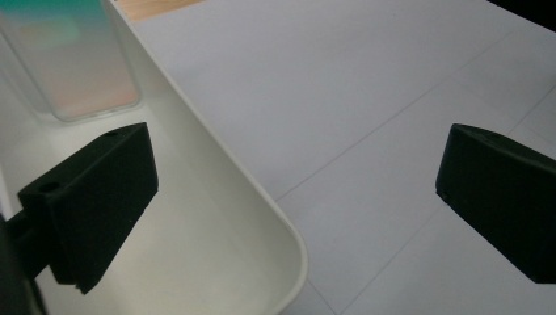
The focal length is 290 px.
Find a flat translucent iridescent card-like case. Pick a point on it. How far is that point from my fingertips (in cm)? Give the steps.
Where the fingertips would meet: at (290, 145), depth ≈ 10.8 cm
Flat translucent iridescent card-like case: at (72, 62), depth ≈ 23.8 cm
Forward = object depth − fingertip depth = 23.8 − 10.8 = 13.0 cm
Right of the fingertips ≈ -17.8 cm
Down from the fingertips ≈ -7.6 cm
Total distance = √(forward² + right² + down²) = √(13.0² + (-17.8)² + (-7.6)²) = 23.3 cm
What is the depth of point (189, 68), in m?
0.319
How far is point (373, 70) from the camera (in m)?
0.347
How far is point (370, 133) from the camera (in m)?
0.289
